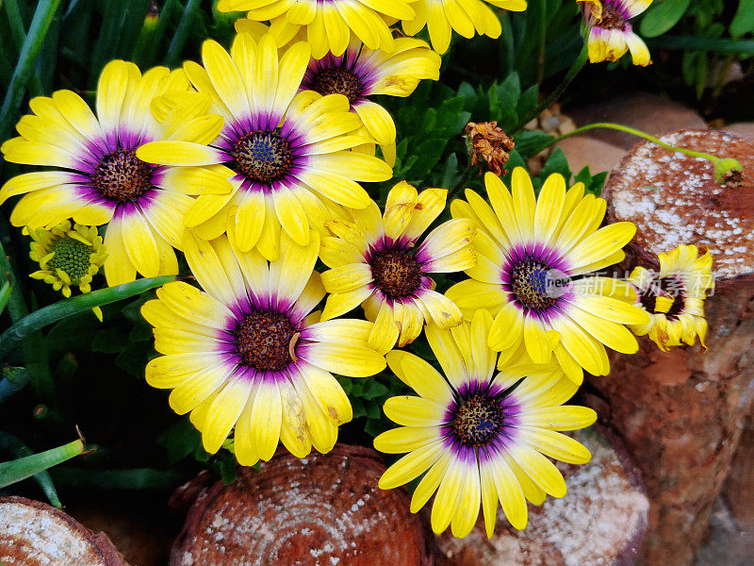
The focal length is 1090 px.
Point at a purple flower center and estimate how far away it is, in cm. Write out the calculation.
Location: (266, 341)
Endpoints: (236, 328), (293, 351)
Size in the image = √((293 - 236)² + (351 - 328)²) = 61 px
Real size ≈ 1.6 cm
Distance = focal length · real size / size in the image = 1090 · 1.6 / 61 = 28.6 cm
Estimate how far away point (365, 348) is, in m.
0.278
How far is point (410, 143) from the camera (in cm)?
34.6
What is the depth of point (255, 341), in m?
0.284
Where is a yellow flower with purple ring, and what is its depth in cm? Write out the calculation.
Location: (256, 349)
Endpoints: (185, 236), (334, 443)
Size in the image = √((334 - 185)² + (443 - 236)²) = 255 px
Real size ≈ 6.5 cm
Distance = focal length · real size / size in the image = 1090 · 6.5 / 255 = 27.8 cm
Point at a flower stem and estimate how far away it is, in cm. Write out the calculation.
Location: (634, 133)
Endpoints: (548, 142), (721, 158)
Size in the image = √((721 - 548)² + (158 - 142)²) = 174 px
Real size ≈ 5.0 cm
Distance = focal length · real size / size in the image = 1090 · 5.0 / 174 = 31.3 cm
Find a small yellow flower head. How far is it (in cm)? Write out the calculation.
Location: (674, 297)
Endpoints: (663, 350), (685, 245)
Size in the image = √((685 - 663)² + (350 - 245)²) = 107 px
Real size ≈ 2.9 cm
Distance = focal length · real size / size in the image = 1090 · 2.9 / 107 = 29.5 cm
